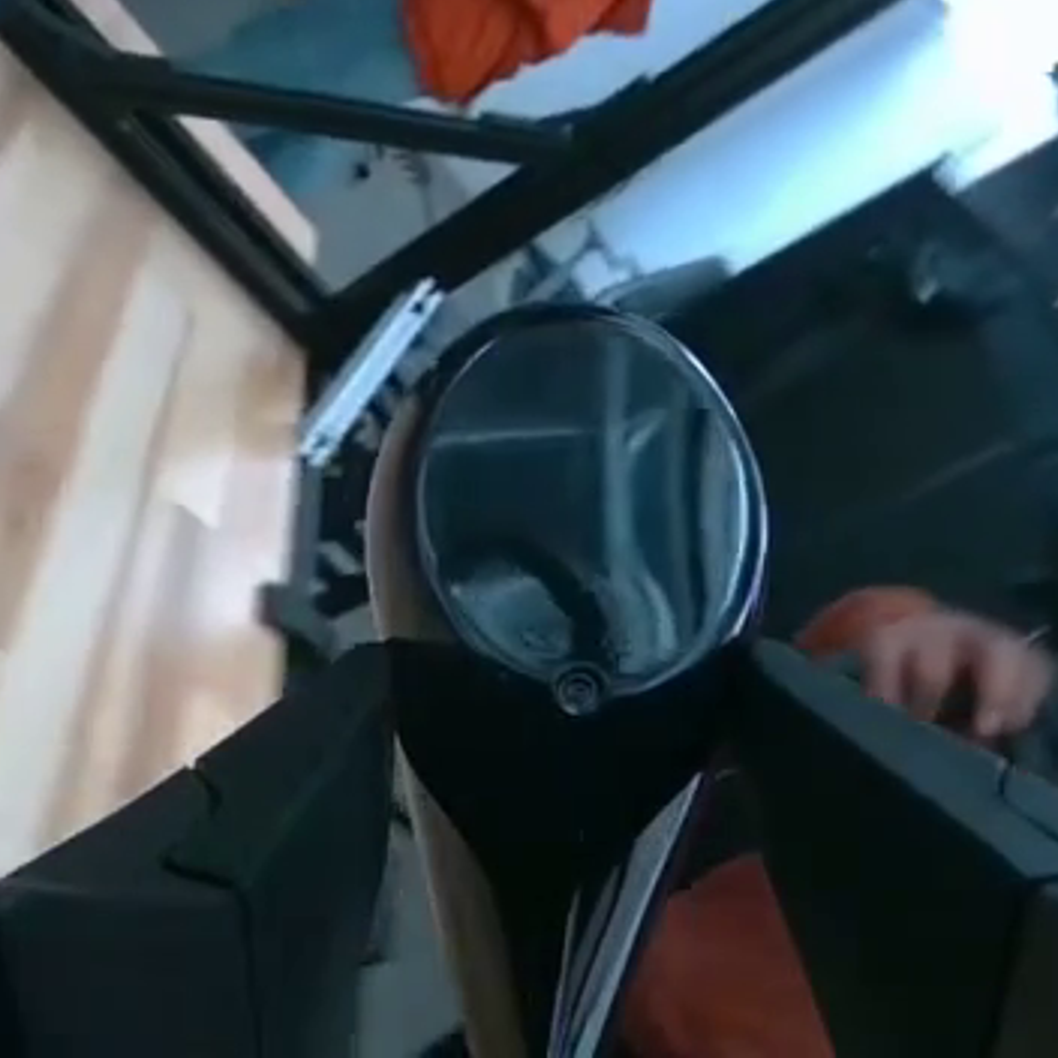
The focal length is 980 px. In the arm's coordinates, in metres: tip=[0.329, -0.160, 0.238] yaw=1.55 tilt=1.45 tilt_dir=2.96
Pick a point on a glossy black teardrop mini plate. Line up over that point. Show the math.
Glossy black teardrop mini plate: pixel (581, 518)
Spot straight below the gripper: (571, 696)
Gap right in the image ≈ -0.014 m
Gap up in the image ≈ 0.008 m
Image right, in the arm's axes = (cos(yaw), sin(yaw)) = (cos(1.55), sin(1.55)) = (0.021, 1.000)
Image up, in the arm's axes = (-sin(yaw), cos(yaw)) = (-1.000, 0.021)
Move = gap right × image right + gap up × image up = -0.014 × (0.021, 1.000) + 0.008 × (-1.000, 0.021) = (-0.008, -0.014) m
New position = tip + move = (0.329, -0.160) + (-0.008, -0.014) = (0.321, -0.174) m
Distance to move = √((-0.008)² + (-0.014)²) = 0.016 m
Lined up before the move (within 0.02 m)? 0.016 < 0.02, so yes
